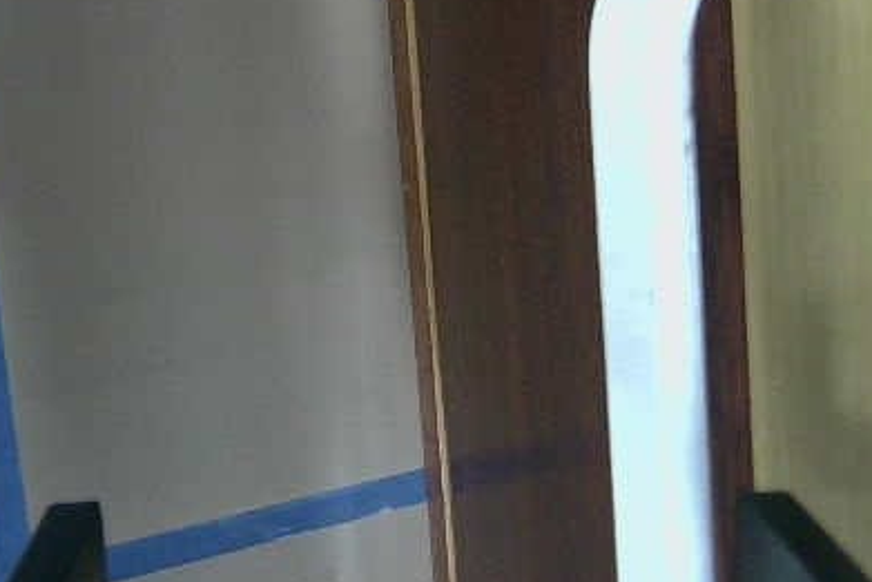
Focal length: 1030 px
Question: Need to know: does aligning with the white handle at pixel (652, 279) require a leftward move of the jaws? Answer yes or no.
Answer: no

